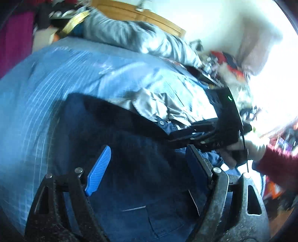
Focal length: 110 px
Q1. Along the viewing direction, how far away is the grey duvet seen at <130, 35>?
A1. approximately 66 centimeters

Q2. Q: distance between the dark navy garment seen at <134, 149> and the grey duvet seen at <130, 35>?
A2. approximately 82 centimeters

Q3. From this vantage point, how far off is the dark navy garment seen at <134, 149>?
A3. approximately 19 centimeters

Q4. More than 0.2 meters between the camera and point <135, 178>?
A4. no

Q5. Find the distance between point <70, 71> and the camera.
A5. approximately 27 centimeters

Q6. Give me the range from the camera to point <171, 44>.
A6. approximately 83 centimeters

